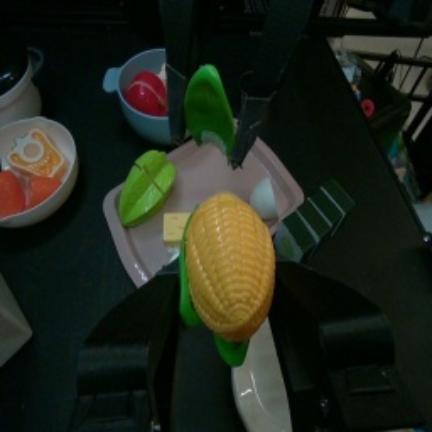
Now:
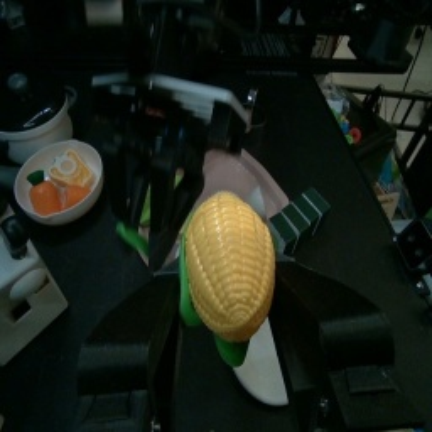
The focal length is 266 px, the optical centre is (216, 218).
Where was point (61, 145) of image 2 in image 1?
[24, 124]
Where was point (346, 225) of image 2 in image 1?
[370, 222]
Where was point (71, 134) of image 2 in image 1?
[39, 109]
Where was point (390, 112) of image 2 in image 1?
[400, 80]
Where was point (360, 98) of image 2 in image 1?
[372, 66]
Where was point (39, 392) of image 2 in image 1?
out of view
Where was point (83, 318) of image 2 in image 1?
[52, 349]
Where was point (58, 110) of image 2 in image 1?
[19, 77]
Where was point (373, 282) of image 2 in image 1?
[403, 294]
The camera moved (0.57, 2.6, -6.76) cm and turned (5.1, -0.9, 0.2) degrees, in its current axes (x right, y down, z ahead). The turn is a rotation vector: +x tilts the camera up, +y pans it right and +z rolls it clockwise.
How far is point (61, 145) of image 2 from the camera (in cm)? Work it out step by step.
Match in image 1: (24, 124)
Lens distortion: small, but non-square pixels can throw off triangulation
Depth by eye ≈ 39.1 cm
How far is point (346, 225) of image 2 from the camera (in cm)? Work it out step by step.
Match in image 1: (370, 222)
Lens distortion: small
Corrected for the turn = (370, 222) rotated by (-5.1, 0.9, -0.2) degrees = (377, 245)
Shift in x = 377 - 346 = 31 px
Pixels from centre = 377 - 216 = 161 px
Depth = (focal length × move right - pixels from centre × move ahead) / shift = (266 × 0.57 - 161 × (-6.76)) / 31 = (151.62 - (-1088.36)) / 31 = 1239.98 / 31 = 40.0 cm
